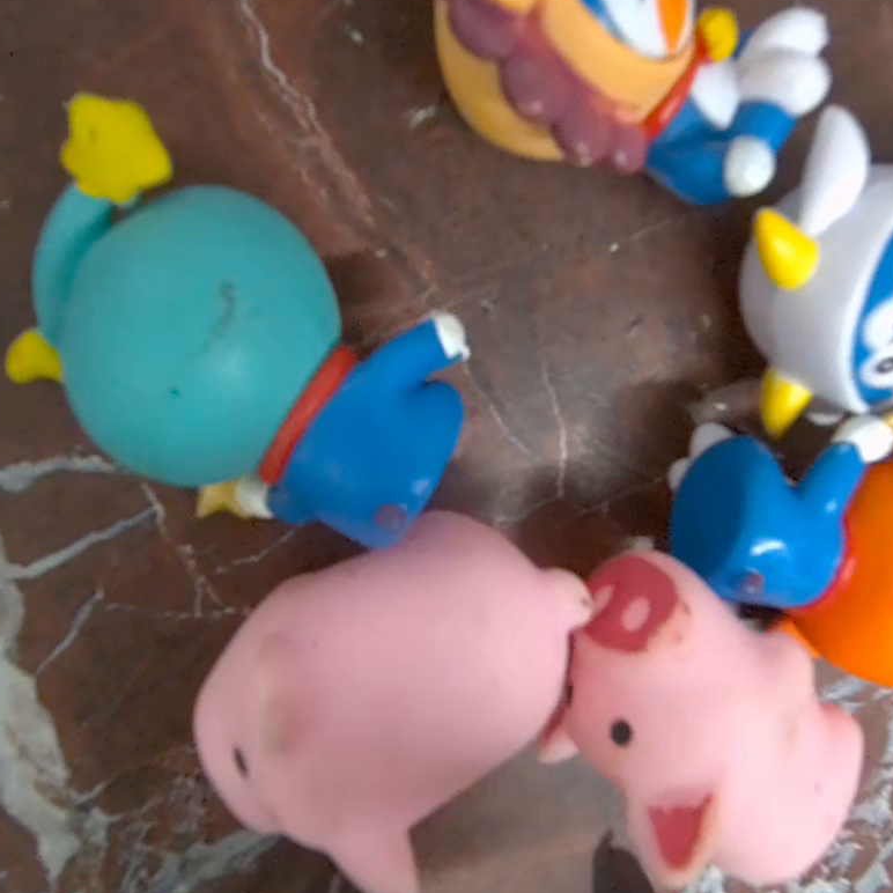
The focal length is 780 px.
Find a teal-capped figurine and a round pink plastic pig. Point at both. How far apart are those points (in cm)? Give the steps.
Teal-capped figurine: pixel (184, 331), depth: about 7.5 cm
Round pink plastic pig: pixel (384, 683), depth: about 8.4 cm
Offset across the image: about 3.9 cm
Depth offset = 8.4 - 7.5 = 0.9 cm
Distance = sqrt(offset across the image^2 + depth offset^2) = sqrt(3.9^2 + 0.9^2) = 4.0 cm
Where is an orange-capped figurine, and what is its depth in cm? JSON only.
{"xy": [886, 553], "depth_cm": 10.0}
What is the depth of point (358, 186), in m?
0.10
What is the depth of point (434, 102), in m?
0.10
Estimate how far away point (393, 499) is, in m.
0.08
